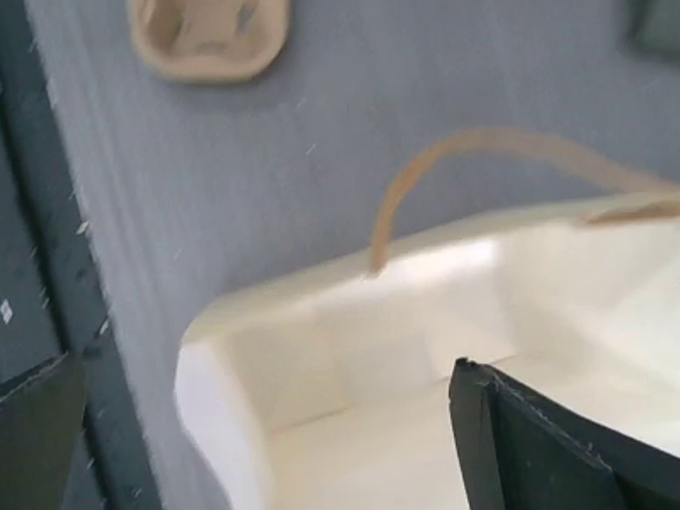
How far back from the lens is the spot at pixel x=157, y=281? 48.0 centimetres
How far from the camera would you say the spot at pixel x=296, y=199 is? 49.6 centimetres
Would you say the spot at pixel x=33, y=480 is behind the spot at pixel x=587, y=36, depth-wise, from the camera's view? no
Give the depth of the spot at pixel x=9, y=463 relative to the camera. 10.3 centimetres
